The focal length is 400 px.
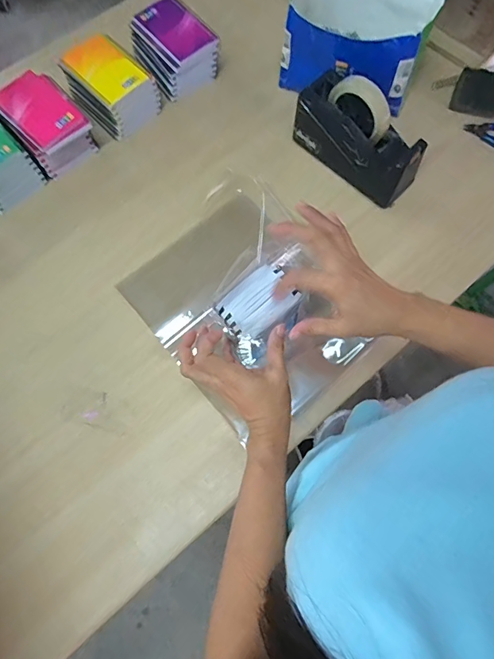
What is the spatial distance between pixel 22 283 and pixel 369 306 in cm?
51.9

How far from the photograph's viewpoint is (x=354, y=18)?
0.765 metres

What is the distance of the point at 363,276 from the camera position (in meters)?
0.387

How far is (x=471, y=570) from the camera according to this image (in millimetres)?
158

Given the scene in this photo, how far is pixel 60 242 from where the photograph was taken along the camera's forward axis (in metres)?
0.638

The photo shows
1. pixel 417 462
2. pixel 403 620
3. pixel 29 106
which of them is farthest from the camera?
pixel 29 106

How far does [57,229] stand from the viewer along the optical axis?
64.5 cm

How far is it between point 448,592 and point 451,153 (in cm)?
75.4

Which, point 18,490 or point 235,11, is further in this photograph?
point 235,11

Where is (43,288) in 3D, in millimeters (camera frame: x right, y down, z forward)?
(-308, -62, 611)

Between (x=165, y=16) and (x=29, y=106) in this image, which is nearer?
(x=29, y=106)

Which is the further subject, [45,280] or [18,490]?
[45,280]

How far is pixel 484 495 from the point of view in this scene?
0.575 feet

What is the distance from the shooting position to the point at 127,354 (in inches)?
23.03

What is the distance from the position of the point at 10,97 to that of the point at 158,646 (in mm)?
1517

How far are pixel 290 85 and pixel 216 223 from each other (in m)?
0.311

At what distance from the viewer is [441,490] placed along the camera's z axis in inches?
7.26

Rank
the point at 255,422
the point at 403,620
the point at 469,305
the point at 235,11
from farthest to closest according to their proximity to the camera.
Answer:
the point at 469,305
the point at 235,11
the point at 255,422
the point at 403,620

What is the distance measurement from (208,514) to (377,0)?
35.35 inches

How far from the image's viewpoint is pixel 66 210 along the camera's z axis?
0.657m

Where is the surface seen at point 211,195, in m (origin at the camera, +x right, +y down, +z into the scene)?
(-0.058, -0.219, 0.657)

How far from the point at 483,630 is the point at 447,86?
84.7 centimetres

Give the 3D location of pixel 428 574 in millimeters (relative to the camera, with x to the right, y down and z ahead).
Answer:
(73, 98, 162)
